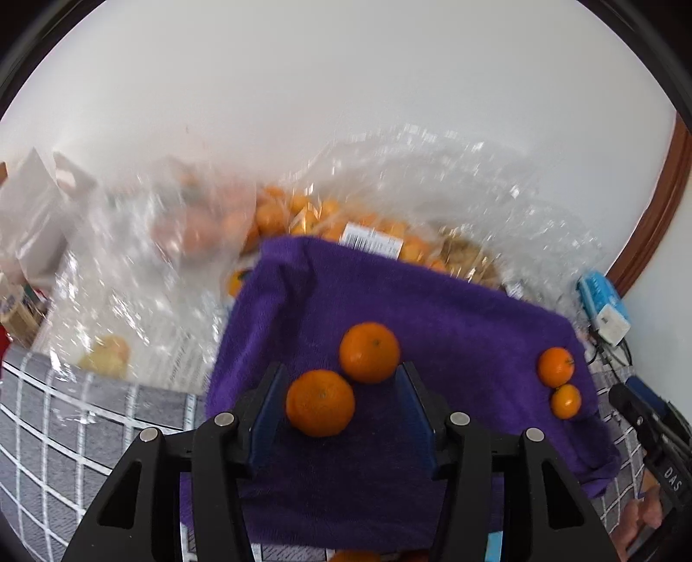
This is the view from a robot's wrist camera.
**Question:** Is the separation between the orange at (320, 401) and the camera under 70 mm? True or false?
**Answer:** False.

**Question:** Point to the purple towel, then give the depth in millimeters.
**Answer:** (453, 311), 236 mm

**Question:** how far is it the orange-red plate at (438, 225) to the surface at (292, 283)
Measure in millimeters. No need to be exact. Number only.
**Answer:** Orange-red plate not found.

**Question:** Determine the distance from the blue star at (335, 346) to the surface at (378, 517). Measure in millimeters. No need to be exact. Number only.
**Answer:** Not found.

